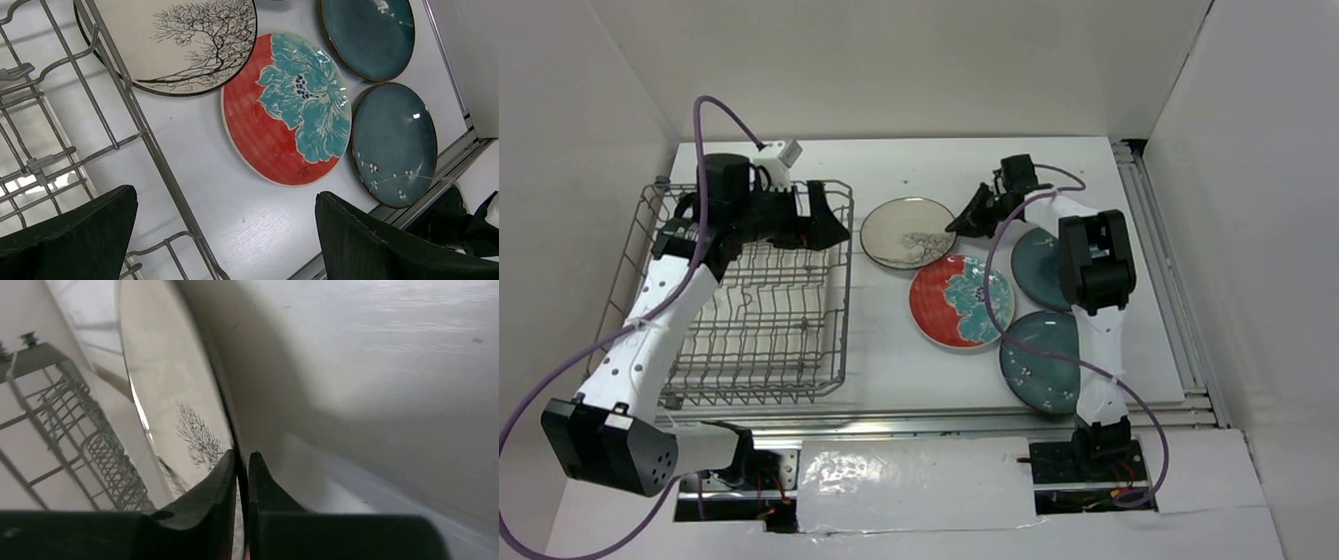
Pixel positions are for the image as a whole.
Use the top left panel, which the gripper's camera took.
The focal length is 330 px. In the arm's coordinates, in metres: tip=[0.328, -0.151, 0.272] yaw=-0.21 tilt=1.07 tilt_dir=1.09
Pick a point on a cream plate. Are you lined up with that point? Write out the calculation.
Cream plate: at (154, 20)
Spot straight below the gripper: (132, 197)
Error right in the picture ≈ 0.013 m
Error up in the picture ≈ 0.216 m
Picture right, in the arm's axes = (cos(yaw), sin(yaw)) = (cos(-0.21), sin(-0.21)) = (0.978, -0.208)
Picture up, in the arm's axes = (-sin(yaw), cos(yaw)) = (0.208, 0.978)
Move = error right × picture right + error up × picture up = 0.013 × (0.978, -0.208) + 0.216 × (0.208, 0.978) = (0.058, 0.209) m
New position = tip + move = (0.328, -0.151) + (0.058, 0.209) = (0.386, 0.058) m
Length of the move = √(0.058² + 0.209²) = 0.217 m
Lined up (within 0.02 m)? 0.217 ≥ 0.02, so no
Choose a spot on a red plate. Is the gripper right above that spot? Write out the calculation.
Red plate: at (288, 105)
Spot straight below the gripper: (132, 197)
Error right in the picture ≈ 0.207 m
Error up in the picture ≈ 0.134 m
Picture right, in the arm's axes = (cos(yaw), sin(yaw)) = (cos(-0.21), sin(-0.21)) = (0.978, -0.208)
Picture up, in the arm's axes = (-sin(yaw), cos(yaw)) = (0.208, 0.978)
Move = error right × picture right + error up × picture up = 0.207 × (0.978, -0.208) + 0.134 × (0.208, 0.978) = (0.230, 0.088) m
New position = tip + move = (0.328, -0.151) + (0.230, 0.088) = (0.558, -0.063) m
Length of the move = √(0.230² + 0.088²) = 0.246 m
Lined up (within 0.02 m)? 0.246 ≥ 0.02, so no
